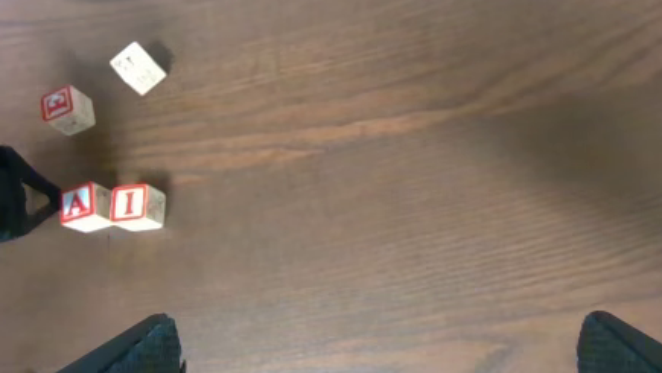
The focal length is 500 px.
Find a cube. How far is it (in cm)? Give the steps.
Position in the image: (67, 105)
Edge pixels: (59, 90), (77, 132)
Size in the image = √((77 - 59)² + (132 - 90)²) = 46 px
Actual size ≈ 4.0 cm
Depth = focal length × actual size / size in the image = 500 × 4.0 / 46 = 43.5 cm
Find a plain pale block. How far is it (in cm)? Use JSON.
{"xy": [136, 66], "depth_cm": 44.1}
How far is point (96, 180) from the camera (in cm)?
44.1
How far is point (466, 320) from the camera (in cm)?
36.2
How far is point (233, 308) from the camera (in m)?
0.387
